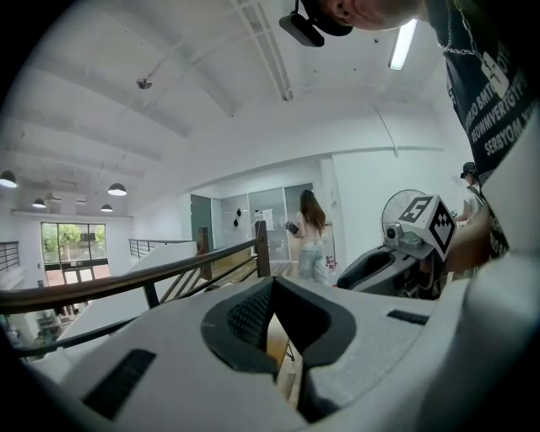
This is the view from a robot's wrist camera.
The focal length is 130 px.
more distant: the spot at pixel <245, 228> or the spot at pixel <248, 170> - the spot at pixel <245, 228>
est. distance the spot at pixel <344, 149> to the spot at pixel <328, 244> - 1.99 metres
the spot at pixel <328, 244> camera distance - 2.74 metres
d(the spot at pixel <346, 129>, the spot at pixel <248, 170>) - 1.79 metres
distance from the spot at pixel <286, 273> to the spot at pixel <163, 214> - 4.06 metres
closer one (the spot at pixel <344, 149>, the spot at pixel <286, 273>) - the spot at pixel <344, 149>
depth order the spot at pixel <163, 214> vs the spot at pixel <346, 129> - farther - the spot at pixel <163, 214>
